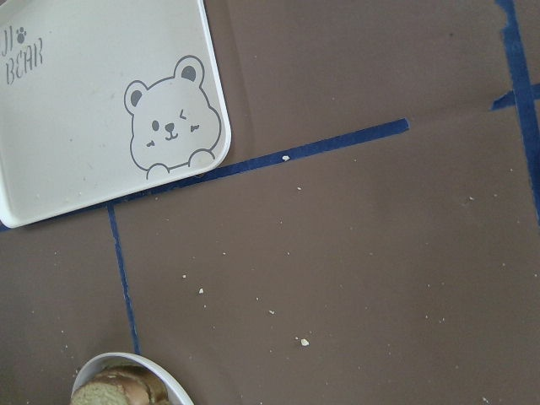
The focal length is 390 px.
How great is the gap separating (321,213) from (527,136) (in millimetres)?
150

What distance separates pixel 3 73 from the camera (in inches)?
19.70

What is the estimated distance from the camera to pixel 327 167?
1.028 ft

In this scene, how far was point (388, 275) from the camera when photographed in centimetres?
29.8

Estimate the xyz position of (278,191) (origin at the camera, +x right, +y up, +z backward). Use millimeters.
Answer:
(6, 9, -336)

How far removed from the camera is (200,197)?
37.4 cm

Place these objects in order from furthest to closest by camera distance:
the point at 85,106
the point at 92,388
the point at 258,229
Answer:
1. the point at 85,106
2. the point at 92,388
3. the point at 258,229

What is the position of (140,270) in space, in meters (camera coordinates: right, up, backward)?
(-0.141, -0.075, -0.420)

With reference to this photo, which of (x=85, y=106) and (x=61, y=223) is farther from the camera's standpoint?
(x=61, y=223)

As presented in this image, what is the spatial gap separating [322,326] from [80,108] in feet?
1.151

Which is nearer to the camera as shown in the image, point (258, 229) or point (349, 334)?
point (349, 334)

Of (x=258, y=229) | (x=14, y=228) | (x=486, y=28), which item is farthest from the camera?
(x=14, y=228)

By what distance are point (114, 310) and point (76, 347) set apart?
93 millimetres

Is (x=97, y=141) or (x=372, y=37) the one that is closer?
(x=372, y=37)

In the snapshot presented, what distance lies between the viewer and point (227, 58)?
0.347 m

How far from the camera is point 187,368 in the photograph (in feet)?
1.318

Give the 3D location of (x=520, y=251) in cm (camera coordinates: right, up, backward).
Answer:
(16.5, -3.4, -25.7)

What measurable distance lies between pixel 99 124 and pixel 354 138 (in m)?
0.284

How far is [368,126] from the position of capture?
11.64 inches

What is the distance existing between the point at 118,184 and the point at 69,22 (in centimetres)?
19.3

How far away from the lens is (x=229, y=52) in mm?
346

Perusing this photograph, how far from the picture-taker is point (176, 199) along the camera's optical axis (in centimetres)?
38.8

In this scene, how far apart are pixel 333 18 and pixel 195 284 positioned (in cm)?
27.0
